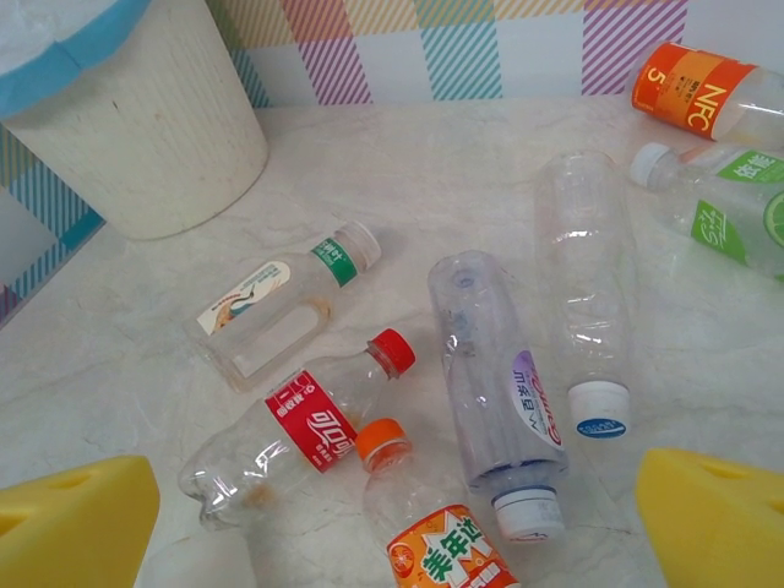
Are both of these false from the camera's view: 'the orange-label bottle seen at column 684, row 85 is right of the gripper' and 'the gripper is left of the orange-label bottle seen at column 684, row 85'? No.
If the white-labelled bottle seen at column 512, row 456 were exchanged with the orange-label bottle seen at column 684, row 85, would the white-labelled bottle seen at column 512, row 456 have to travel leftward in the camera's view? No.
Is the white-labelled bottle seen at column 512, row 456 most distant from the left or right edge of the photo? Left.
